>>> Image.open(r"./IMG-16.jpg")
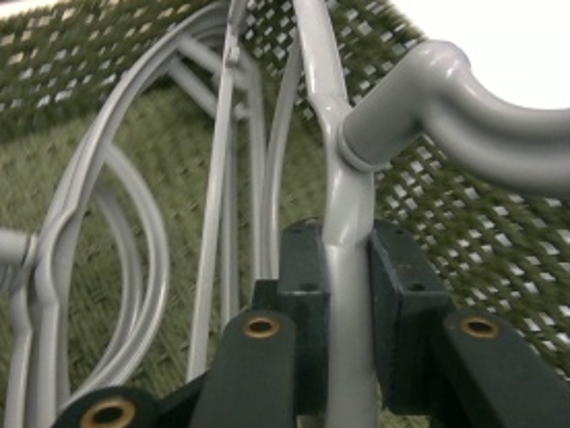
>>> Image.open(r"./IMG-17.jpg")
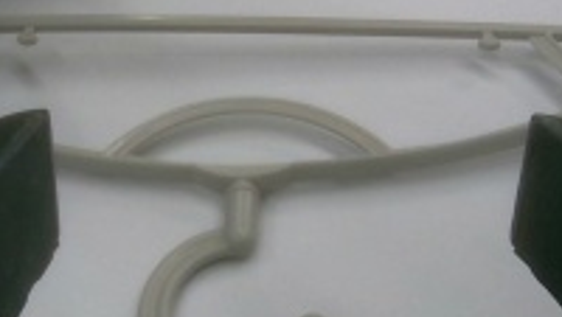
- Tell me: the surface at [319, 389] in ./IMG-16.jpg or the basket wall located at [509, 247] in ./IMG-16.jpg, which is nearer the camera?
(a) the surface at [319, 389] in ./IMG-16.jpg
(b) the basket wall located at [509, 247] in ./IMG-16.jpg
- a
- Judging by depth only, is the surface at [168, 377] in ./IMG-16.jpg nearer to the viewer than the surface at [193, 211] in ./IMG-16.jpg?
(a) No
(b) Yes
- b
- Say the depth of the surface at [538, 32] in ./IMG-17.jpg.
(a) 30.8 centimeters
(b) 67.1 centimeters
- a
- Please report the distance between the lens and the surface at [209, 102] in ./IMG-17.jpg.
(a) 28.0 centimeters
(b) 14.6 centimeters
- a
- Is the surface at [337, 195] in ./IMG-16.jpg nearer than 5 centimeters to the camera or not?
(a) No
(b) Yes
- a
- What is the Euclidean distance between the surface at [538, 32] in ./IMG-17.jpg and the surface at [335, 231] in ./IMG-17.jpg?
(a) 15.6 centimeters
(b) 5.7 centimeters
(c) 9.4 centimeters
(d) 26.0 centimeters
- a
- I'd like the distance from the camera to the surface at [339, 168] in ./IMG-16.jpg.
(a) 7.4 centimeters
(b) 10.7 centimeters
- b
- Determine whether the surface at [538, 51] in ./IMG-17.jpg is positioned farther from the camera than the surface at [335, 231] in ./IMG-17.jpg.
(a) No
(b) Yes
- b
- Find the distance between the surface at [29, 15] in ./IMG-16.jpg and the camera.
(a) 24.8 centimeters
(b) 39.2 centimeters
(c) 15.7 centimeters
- a
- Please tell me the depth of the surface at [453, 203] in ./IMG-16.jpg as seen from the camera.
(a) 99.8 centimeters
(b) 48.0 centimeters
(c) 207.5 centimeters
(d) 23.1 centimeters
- d
